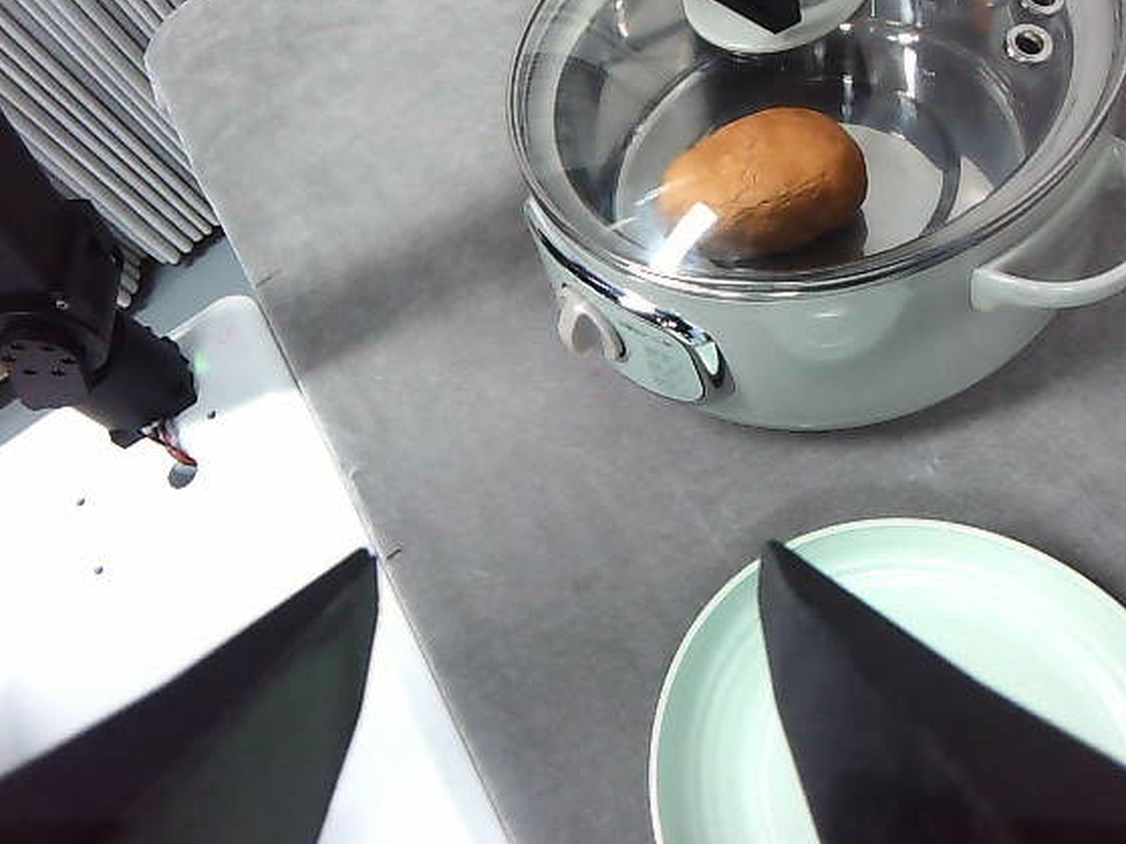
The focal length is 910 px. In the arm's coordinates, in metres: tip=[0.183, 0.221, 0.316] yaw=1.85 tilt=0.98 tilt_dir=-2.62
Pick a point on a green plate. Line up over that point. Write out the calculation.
Green plate: pixel (1024, 627)
Where the gripper would land: (808, 820)
Error right in the picture ≈ 0.093 m
Error up in the picture ≈ 0.065 m
Picture right, in the arm's axes = (cos(yaw), sin(yaw)) = (cos(1.85), sin(1.85)) = (-0.276, 0.961)
Picture up, in the arm's axes = (-sin(yaw), cos(yaw)) = (-0.961, -0.276)
Move = error right * picture right + error up * picture up = 0.093 * (-0.276, 0.961) + 0.065 * (-0.961, -0.276) = (-0.088, 0.071) m
New position = tip + move = (0.183, 0.221) + (-0.088, 0.071) = (0.095, 0.292) m
Distance to move = sqrt((-0.088)^2 + 0.071^2) = 0.113 m
Lined up before the move (within 0.02 m)? 0.113 >= 0.02, so no
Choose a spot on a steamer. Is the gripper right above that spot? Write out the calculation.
Steamer: pixel (851, 351)
Where the gripper would land: (808, 820)
Error right in the picture ≈ 0.047 m
Error up in the picture ≈ 0.149 m
Picture right, in the arm's axes = (cos(yaw), sin(yaw)) = (cos(1.85), sin(1.85)) = (-0.276, 0.961)
Picture up, in the arm's axes = (-sin(yaw), cos(yaw)) = (-0.961, -0.276)
Move = error right * picture right + error up * picture up = 0.047 * (-0.276, 0.961) + 0.149 * (-0.961, -0.276) = (-0.156, 0.004) m
New position = tip + move = (0.183, 0.221) + (-0.156, 0.004) = (0.027, 0.225) m
Distance to move = sqrt((-0.156)^2 + 0.004^2) = 0.156 m
Lined up (within 0.02 m)? 0.156 >= 0.02, so no
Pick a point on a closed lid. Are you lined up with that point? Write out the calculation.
Closed lid: pixel (911, 79)
Where the gripper would land: (808, 820)
Error right in the picture ≈ 0.099 m
Error up in the picture ≈ 0.316 m
Picture right, in the arm's axes = (cos(yaw), sin(yaw)) = (cos(1.85), sin(1.85)) = (-0.276, 0.961)
Picture up, in the arm's axes = (-sin(yaw), cos(yaw)) = (-0.961, -0.276)
Move = error right * picture right + error up * picture up = 0.099 * (-0.276, 0.961) + 0.316 * (-0.961, -0.276) = (-0.331, 0.008) m
New position = tip + move = (0.183, 0.221) + (-0.331, 0.008) = (-0.148, 0.229) m
Distance to move = sqrt((-0.331)^2 + 0.008^2) = 0.331 m
Lined up (within 0.02 m)? 0.331 >= 0.02, so no
